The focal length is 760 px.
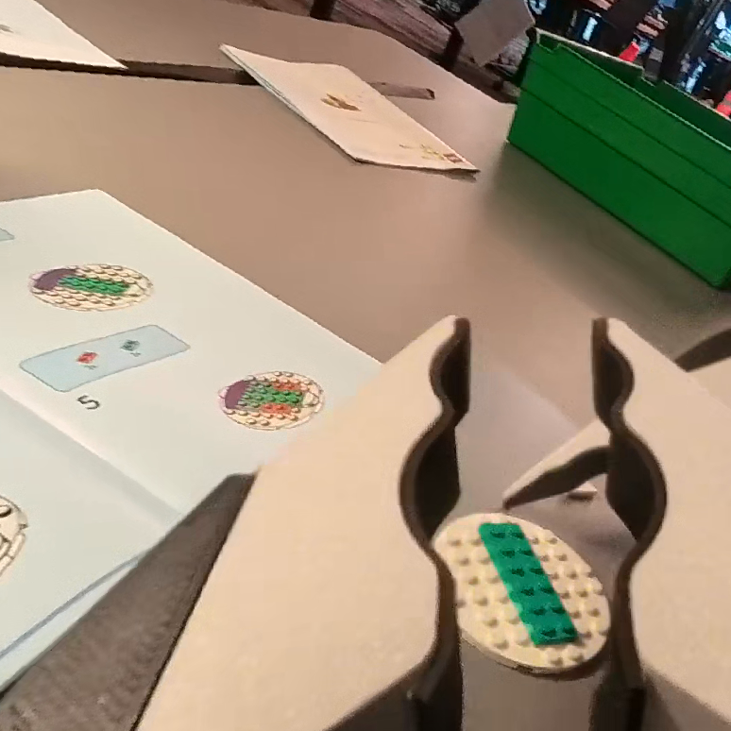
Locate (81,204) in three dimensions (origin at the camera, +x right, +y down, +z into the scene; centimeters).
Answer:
(-11.1, -6.6, 35.9)

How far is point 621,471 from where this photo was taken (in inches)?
4.01

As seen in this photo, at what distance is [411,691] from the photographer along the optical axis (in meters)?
0.068

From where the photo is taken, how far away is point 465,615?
227 mm

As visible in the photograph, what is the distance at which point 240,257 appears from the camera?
14.57 inches

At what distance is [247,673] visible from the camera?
0.073 m

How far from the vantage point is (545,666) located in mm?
216

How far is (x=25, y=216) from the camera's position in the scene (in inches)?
13.21

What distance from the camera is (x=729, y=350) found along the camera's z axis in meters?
0.257

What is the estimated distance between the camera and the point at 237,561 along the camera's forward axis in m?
0.087
